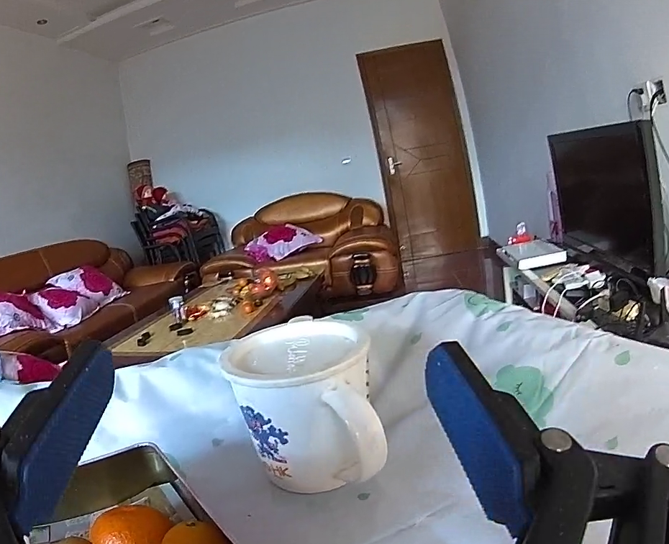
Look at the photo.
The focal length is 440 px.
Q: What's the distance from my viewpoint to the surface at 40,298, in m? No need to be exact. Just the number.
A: 2.28
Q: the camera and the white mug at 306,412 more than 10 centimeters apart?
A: Yes
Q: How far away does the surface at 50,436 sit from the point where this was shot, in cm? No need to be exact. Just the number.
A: 7
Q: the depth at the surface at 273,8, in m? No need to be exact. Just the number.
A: 3.91
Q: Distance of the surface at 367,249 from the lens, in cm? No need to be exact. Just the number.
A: 332
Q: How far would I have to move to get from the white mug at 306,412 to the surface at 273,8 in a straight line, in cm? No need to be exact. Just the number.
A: 461
